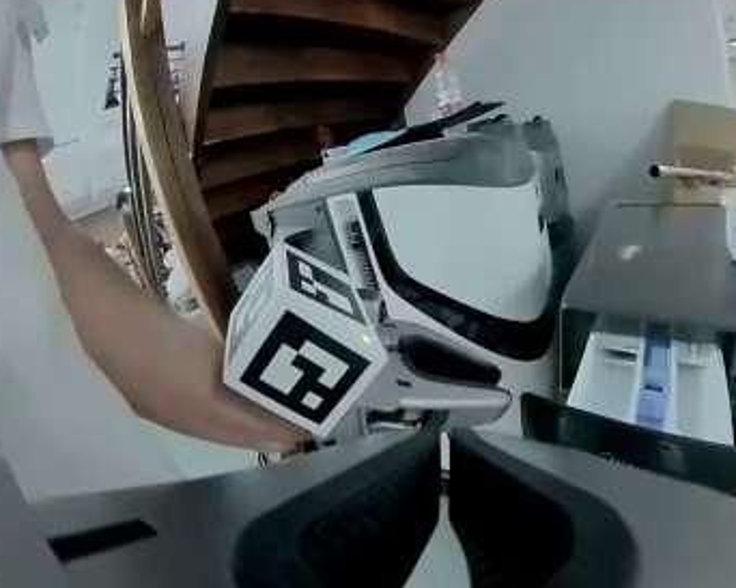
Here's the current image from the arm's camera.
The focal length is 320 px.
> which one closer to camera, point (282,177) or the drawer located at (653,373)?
Closer: the drawer located at (653,373)
